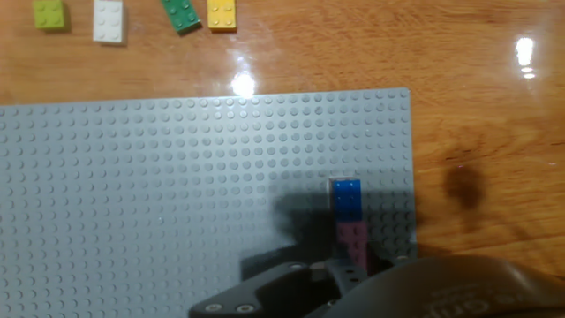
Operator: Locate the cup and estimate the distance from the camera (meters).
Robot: I don't see the cup anywhere in the frame.
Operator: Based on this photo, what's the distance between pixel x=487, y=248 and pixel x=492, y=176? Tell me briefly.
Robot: Somewhere around 0.049 m.
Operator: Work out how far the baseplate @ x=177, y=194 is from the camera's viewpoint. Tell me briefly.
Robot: Depth: 0.250 m.
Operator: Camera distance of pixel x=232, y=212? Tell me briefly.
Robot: Depth: 0.254 m.
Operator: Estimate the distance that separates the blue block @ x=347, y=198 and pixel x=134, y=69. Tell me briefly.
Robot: Roughly 0.152 m in a straight line.
